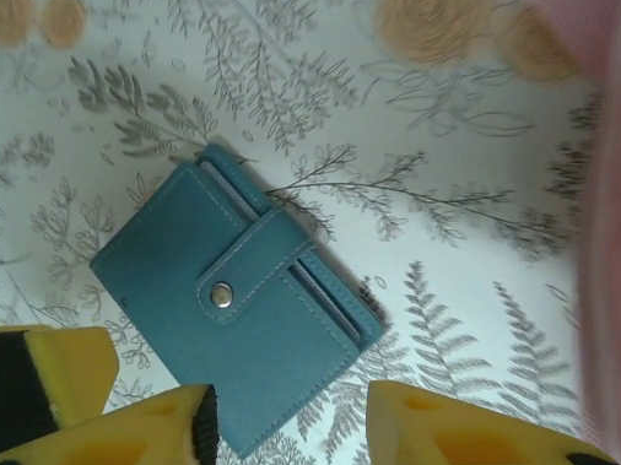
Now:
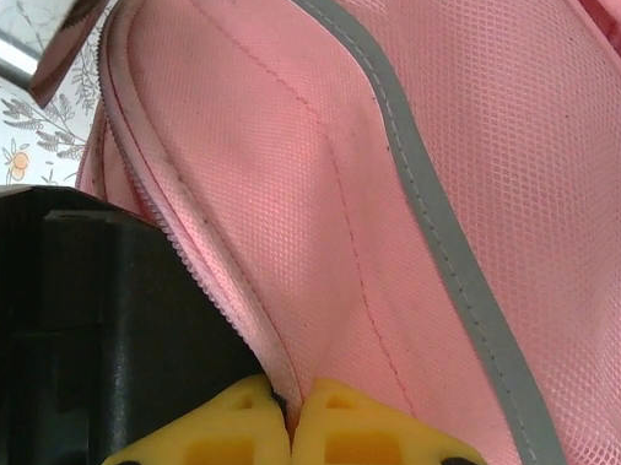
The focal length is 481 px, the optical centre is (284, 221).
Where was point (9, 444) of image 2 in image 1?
moved
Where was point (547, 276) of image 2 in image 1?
out of view
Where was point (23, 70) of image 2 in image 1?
moved
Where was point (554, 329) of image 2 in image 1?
out of view
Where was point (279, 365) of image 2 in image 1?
moved
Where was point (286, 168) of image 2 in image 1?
out of view
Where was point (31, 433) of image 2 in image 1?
moved
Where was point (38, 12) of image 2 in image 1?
moved
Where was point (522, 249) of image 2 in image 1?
out of view
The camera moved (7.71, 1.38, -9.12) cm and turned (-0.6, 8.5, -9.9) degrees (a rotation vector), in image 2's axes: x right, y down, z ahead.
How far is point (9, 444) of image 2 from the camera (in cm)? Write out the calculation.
Same point in image 1: it moved, so can't triangulate
Estimated depth ≈ 7.1 cm
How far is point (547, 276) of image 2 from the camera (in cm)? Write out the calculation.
Same point in image 1: out of view, so can't triangulate
Estimated depth ≈ 12.3 cm
